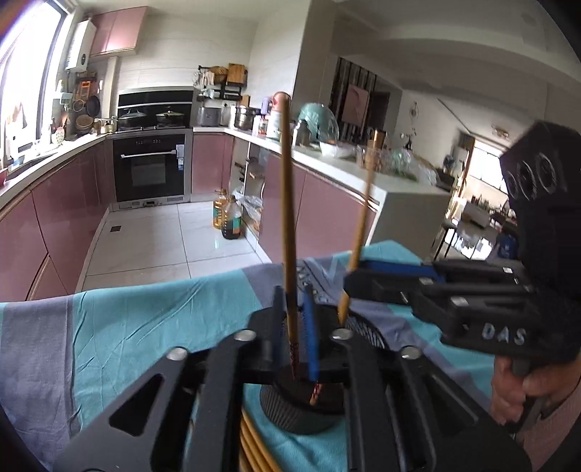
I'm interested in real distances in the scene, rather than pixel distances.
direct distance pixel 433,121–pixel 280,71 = 4.47 metres
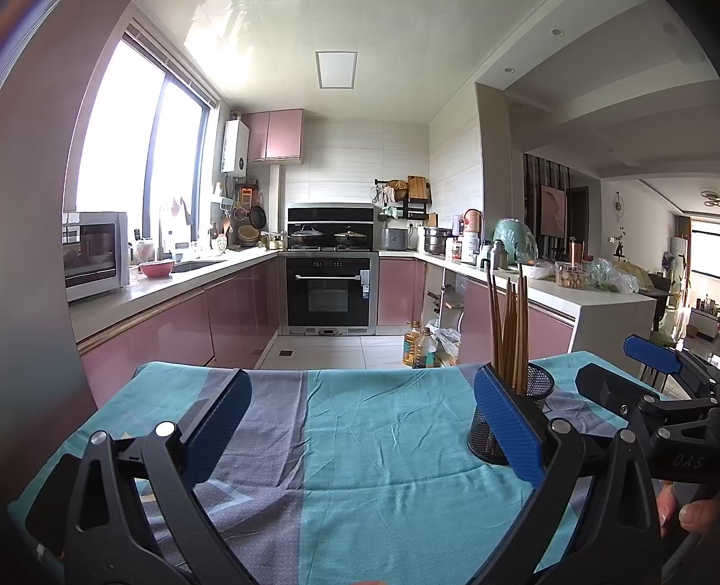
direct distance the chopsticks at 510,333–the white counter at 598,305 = 0.60 metres
